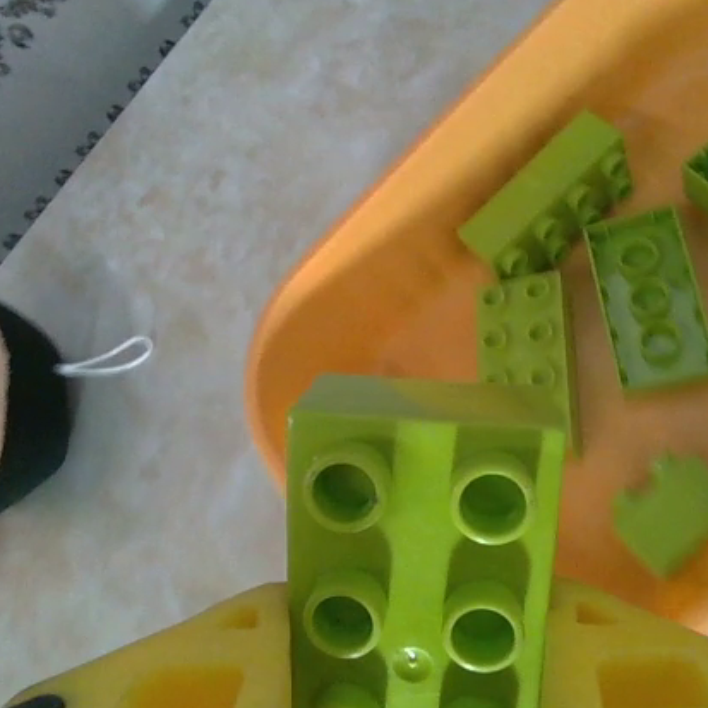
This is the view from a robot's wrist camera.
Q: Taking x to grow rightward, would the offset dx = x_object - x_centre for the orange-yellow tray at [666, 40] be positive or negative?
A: Positive
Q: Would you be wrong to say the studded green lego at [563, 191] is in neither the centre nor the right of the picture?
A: Yes
